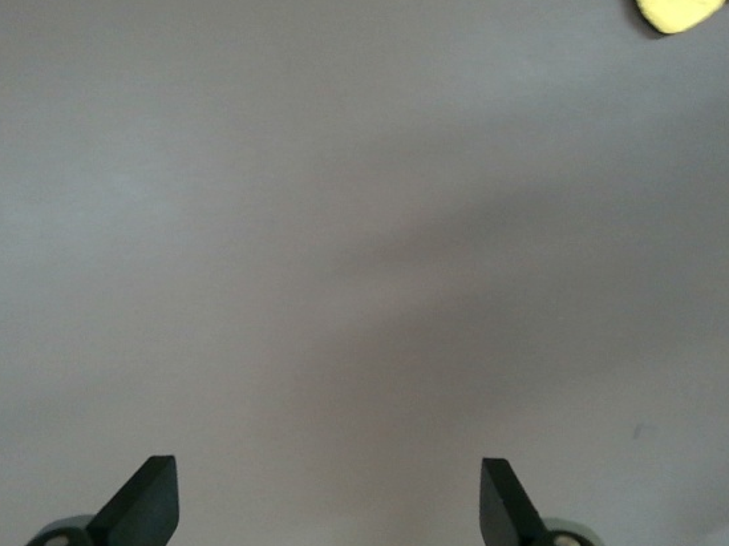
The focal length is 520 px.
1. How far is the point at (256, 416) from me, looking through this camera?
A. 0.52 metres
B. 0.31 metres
A
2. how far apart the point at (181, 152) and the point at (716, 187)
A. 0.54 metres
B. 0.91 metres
A
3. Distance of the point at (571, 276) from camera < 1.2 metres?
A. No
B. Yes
B
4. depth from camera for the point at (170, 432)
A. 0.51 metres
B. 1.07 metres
A
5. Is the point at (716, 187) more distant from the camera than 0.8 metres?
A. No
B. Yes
A
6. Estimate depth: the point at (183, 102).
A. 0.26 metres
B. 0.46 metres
B
